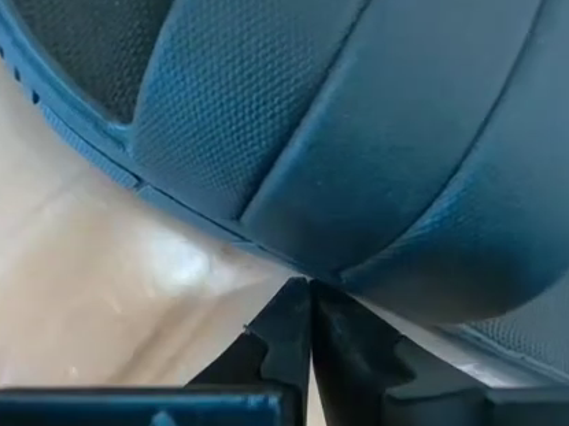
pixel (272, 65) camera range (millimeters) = 72
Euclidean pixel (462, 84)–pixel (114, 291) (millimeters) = 86
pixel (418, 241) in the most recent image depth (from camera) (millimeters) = 84
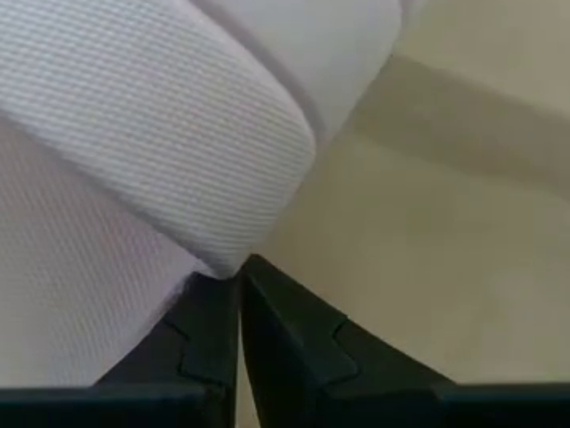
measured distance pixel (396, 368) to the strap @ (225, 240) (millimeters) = 42
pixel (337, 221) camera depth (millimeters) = 127
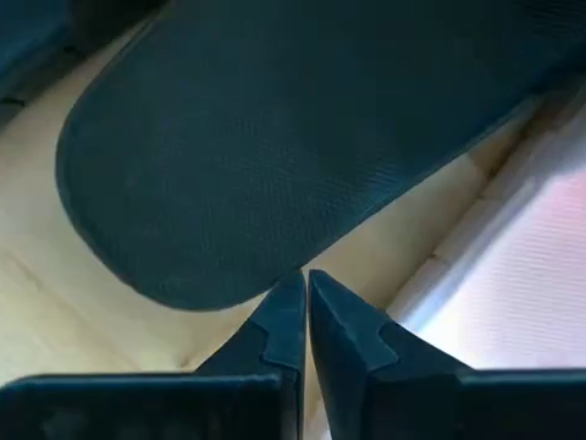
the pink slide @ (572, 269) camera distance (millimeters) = 137
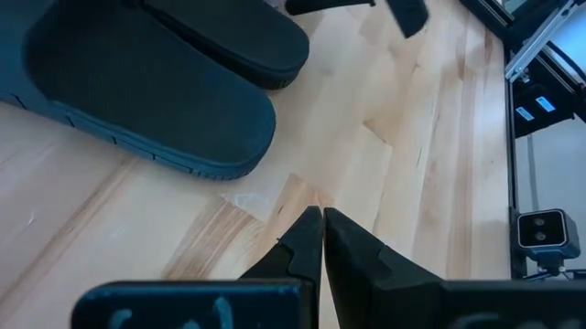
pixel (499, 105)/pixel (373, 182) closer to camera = pixel (373, 182)
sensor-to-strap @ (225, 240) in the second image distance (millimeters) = 98
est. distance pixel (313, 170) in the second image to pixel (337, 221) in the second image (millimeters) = 13
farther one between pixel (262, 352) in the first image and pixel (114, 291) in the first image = pixel (114, 291) in the first image
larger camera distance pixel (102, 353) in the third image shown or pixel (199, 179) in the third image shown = pixel (102, 353) in the third image shown
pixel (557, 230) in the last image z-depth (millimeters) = 314
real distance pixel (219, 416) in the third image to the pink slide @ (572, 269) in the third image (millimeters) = 144
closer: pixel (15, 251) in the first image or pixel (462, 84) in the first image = pixel (462, 84) in the first image
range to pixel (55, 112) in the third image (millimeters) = 121
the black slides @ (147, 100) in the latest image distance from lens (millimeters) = 183
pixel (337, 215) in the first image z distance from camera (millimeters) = 83
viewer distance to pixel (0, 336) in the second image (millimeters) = 125
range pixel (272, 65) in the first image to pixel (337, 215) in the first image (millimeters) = 29
